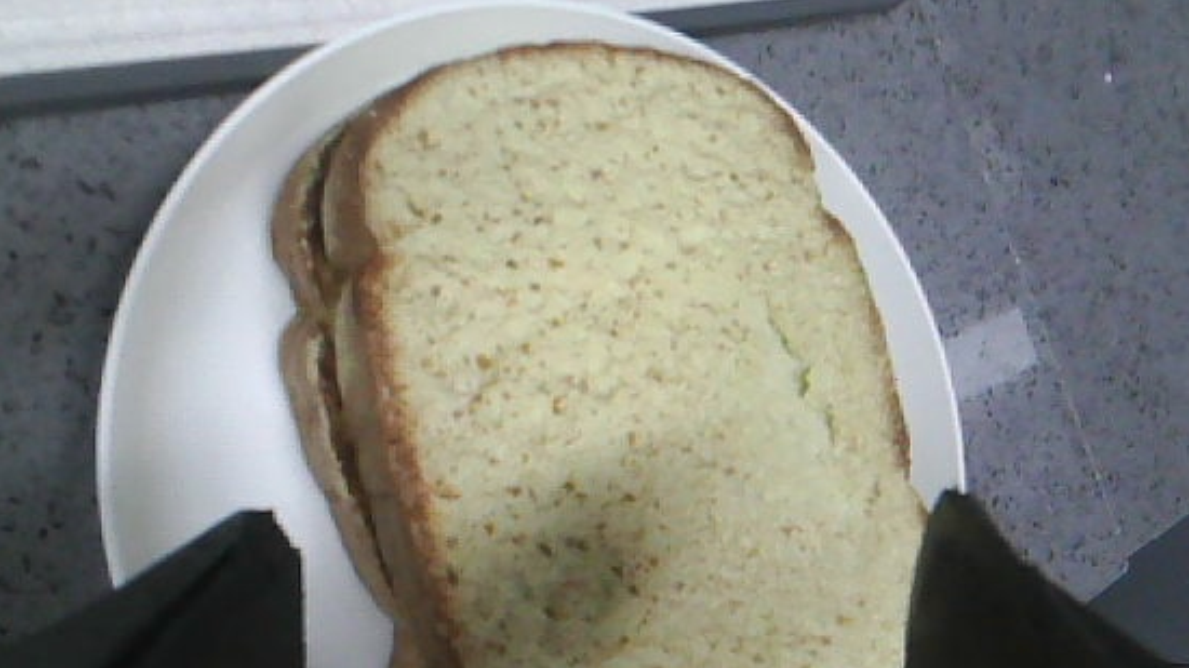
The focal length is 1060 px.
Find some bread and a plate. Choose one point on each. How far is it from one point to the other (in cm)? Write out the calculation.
Bread: at (589, 377), depth ≈ 18.3 cm
Plate: at (195, 426), depth ≈ 18.4 cm
Offset across the image ≈ 6.8 cm
Depth offset = 18.4 - 18.3 = 0.1 cm
Distance = √(offset across the image² + depth offset²) = √(6.8² + 0.1²) = 6.8 cm
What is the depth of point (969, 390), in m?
0.291
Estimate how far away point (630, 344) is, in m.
0.189
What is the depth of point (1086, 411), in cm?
31.5
